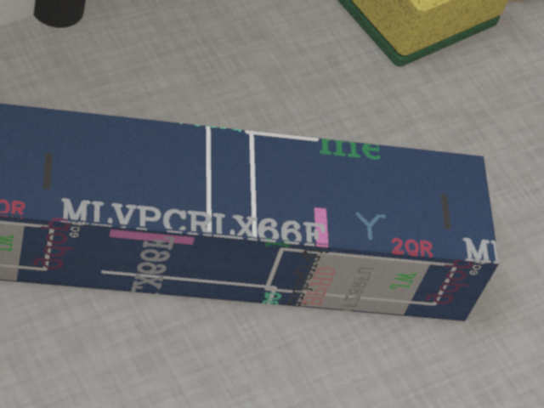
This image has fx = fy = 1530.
Depth-wise, which is further back, pixel column 470, row 31 or pixel column 234, row 174?
Pixel column 470, row 31, it's more distant.
Is it the case that pixel column 179, row 229 is closer to the camera than pixel column 393, row 100? (Y/N)
Y
What distance is pixel column 179, row 326 from the camera at, in centimetres? No need to be exact.
Roughly 52cm.
What's the length of the vector from pixel column 359, row 337 to pixel column 179, row 229, in centimetres? No need to be exact.
About 8cm apart.
How far does pixel column 179, row 326 sit from pixel column 470, row 31, in centimetres? No need to be exact.
Just about 19cm.
